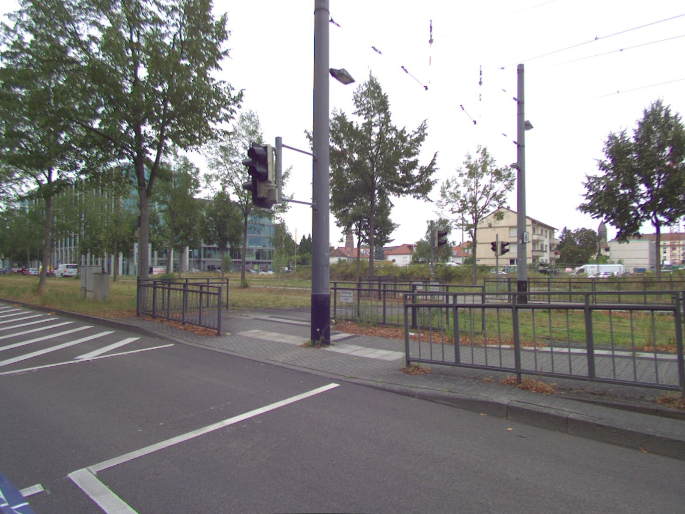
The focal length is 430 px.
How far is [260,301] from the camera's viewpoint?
15508mm

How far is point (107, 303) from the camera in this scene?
542 inches

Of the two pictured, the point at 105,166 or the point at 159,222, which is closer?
the point at 105,166

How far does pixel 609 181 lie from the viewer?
75.5 feet

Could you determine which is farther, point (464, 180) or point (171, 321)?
point (464, 180)

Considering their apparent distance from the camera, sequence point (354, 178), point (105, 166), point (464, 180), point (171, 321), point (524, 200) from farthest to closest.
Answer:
point (464, 180) → point (354, 178) → point (524, 200) → point (105, 166) → point (171, 321)

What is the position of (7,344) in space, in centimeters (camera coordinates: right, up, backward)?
(-621, -157, -764)

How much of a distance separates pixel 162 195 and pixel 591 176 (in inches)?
1101

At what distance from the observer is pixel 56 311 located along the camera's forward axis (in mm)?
12570

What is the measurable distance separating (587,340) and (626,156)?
20073 mm

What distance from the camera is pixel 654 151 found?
22.1m

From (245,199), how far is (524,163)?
1687 centimetres

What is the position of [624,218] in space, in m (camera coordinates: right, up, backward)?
(15.45, 2.07, -24.13)

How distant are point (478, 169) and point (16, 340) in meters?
25.8

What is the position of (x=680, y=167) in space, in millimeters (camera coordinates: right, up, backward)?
(16657, 4289, -21803)

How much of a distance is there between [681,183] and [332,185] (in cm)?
2252

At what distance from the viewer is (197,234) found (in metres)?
53.7

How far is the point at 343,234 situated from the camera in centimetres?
3758

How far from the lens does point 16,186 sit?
87.6 feet

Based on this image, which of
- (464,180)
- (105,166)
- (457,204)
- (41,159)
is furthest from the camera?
(457,204)

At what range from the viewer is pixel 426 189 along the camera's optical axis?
20418 mm

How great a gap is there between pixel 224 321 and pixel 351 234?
27559 millimetres
